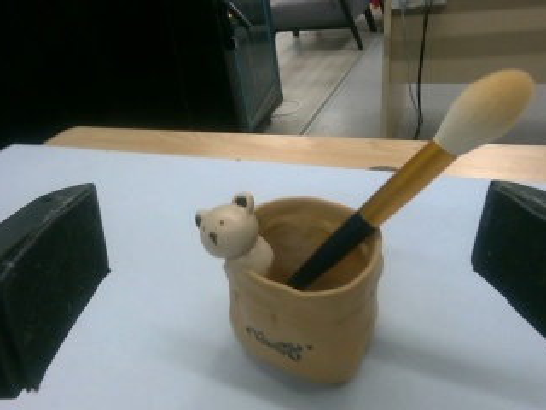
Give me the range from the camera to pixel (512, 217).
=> Around 3.0 inches.
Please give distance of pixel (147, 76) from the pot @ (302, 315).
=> Roughly 58.9 inches.
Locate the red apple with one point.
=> I can't see the red apple here.
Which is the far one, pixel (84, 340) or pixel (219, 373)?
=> Pixel (84, 340), I'd say.
